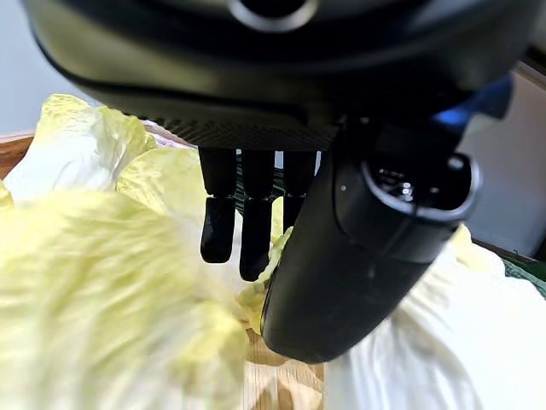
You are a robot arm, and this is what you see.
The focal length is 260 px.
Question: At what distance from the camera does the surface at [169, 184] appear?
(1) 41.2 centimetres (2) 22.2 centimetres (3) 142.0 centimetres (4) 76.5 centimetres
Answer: (2)

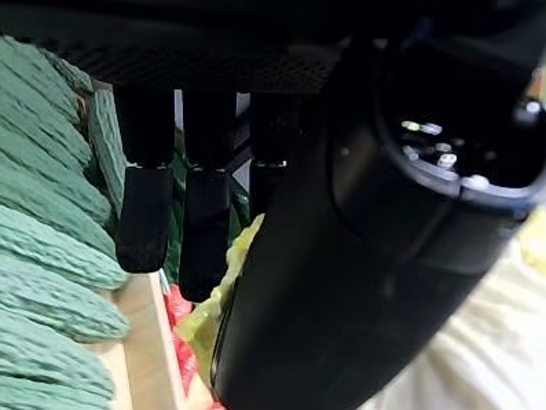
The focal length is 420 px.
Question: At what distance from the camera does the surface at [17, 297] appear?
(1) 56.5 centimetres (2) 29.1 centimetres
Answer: (2)

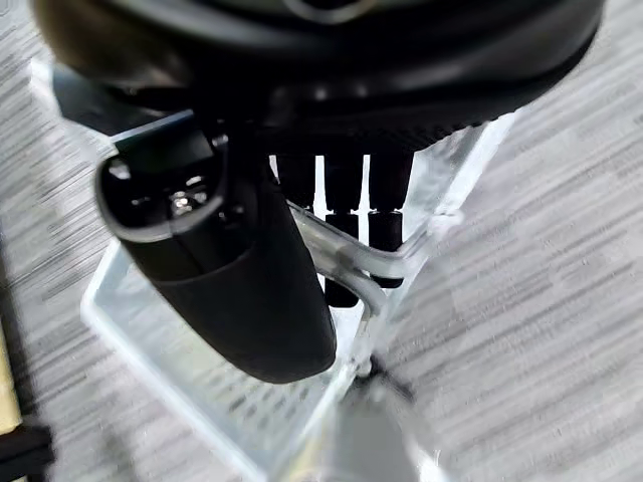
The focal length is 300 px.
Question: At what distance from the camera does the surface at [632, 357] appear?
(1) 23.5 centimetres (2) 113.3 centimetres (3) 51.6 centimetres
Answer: (3)

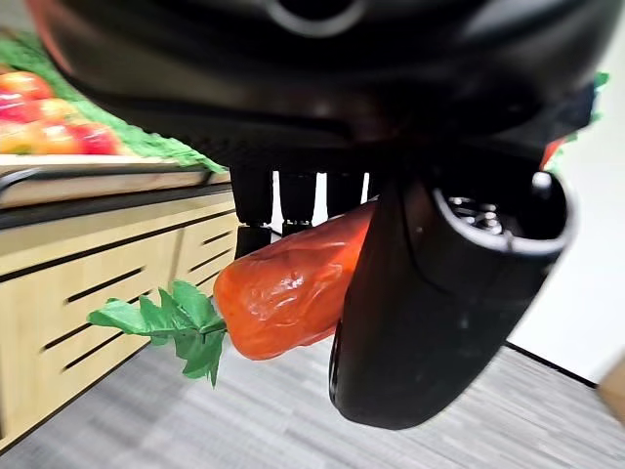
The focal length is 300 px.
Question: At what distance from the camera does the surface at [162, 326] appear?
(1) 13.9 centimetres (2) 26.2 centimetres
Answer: (1)

